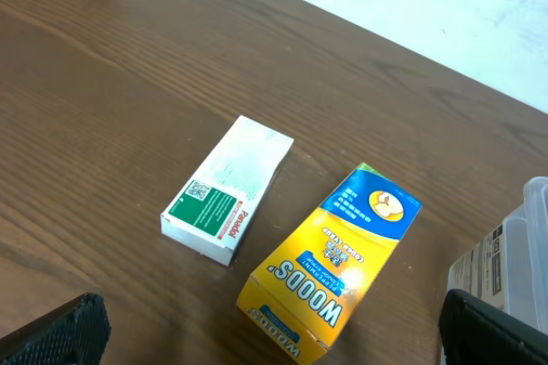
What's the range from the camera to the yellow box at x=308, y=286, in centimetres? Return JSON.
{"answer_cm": 19.8}
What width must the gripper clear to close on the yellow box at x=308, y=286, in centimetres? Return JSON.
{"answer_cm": 5.4}
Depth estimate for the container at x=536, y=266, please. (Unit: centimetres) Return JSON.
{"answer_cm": 17.8}
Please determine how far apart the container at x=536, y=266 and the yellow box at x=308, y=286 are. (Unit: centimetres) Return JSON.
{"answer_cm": 11.8}
